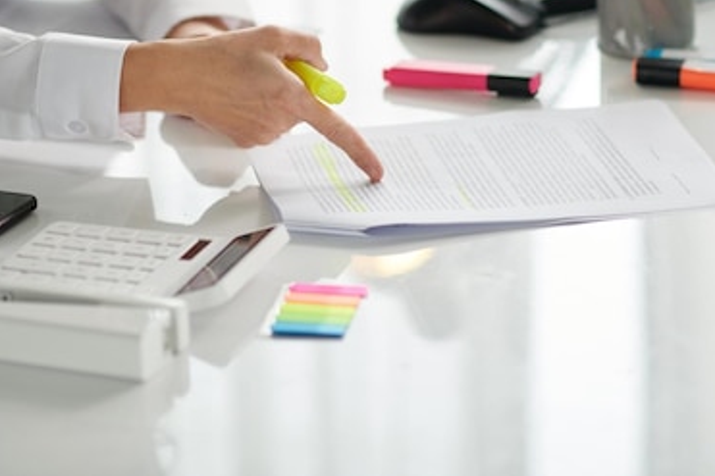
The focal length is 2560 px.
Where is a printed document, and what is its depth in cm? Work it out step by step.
Pixel: (496, 170)
Opposite edges: (264, 185), (712, 162)
Size in pixels = sqrt((712 - 264)^2 + (185 - 162)^2) = 449 px
Physical size: about 28.6 cm
Distance from the camera = focal length * physical size / size in pixels = 2560 * 28.6 / 449 = 163.1 cm
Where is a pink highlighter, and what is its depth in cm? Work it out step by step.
Pixel: (463, 78)
Opposite edges: (386, 72), (538, 83)
Size in pixels = sqrt((538 - 386)^2 + (83 - 72)^2) = 152 px
Physical size: about 10.6 cm
Distance from the camera = focal length * physical size / size in pixels = 2560 * 10.6 / 152 = 178.5 cm
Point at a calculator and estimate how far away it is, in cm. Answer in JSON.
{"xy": [130, 264], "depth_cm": 149.5}
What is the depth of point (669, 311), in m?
1.479
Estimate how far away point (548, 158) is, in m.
1.660
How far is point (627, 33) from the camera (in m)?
1.829
